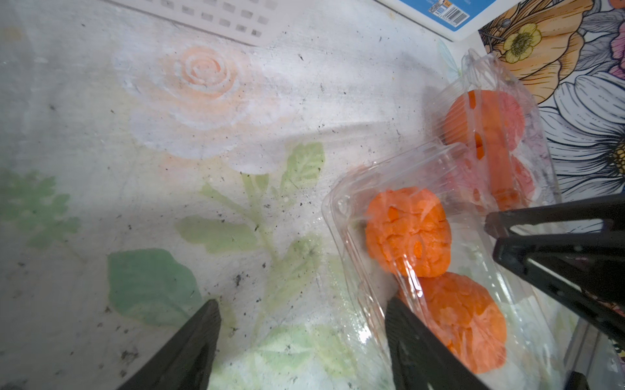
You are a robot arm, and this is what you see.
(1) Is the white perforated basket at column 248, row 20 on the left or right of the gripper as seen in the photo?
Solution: left
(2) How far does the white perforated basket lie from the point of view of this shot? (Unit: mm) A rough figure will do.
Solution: 137 mm
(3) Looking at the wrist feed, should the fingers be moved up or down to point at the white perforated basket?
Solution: up
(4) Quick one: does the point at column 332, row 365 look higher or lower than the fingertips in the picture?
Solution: lower
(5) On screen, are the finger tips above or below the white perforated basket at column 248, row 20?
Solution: below
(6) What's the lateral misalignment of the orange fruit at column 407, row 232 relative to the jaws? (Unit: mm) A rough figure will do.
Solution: right 70 mm
